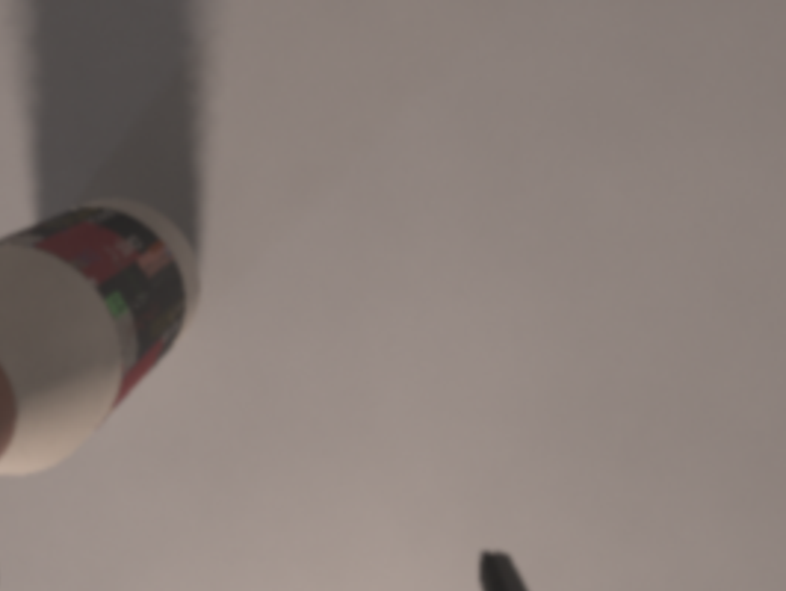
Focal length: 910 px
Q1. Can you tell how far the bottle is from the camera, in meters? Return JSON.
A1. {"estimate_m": 0.170}

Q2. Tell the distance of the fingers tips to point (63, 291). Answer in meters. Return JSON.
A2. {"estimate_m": 0.070}

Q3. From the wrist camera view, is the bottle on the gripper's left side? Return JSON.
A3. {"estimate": true}

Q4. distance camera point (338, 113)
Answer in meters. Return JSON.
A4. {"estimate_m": 0.240}

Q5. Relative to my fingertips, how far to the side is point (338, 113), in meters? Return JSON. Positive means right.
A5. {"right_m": 0.021}

